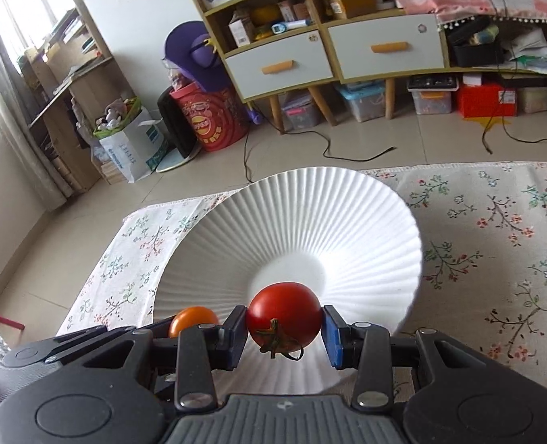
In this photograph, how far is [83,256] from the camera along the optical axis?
122.9cm

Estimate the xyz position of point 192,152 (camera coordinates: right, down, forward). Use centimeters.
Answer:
(-39.9, -34.6, 141.1)

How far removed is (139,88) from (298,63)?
1048 millimetres

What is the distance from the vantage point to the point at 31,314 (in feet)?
3.501

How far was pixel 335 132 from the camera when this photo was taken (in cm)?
109.2

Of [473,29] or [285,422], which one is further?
[473,29]

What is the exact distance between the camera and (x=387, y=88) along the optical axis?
3.117 feet

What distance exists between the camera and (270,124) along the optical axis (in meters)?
1.330

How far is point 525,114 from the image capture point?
30.14 inches

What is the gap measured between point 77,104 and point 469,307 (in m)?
1.828

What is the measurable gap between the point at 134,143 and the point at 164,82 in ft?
1.206

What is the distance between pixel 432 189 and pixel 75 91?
5.754 ft

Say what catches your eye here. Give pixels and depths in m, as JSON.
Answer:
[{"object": "red tomato", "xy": [283, 316], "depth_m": 0.120}, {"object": "plate", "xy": [327, 211], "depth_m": 0.255}]

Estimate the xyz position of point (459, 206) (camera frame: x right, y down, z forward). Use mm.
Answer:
(167, -17, 234)

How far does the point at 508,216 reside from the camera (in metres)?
0.205

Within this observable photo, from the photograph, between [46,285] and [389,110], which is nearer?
[389,110]

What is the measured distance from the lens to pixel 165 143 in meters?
1.583

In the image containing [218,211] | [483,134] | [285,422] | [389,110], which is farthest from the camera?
[389,110]
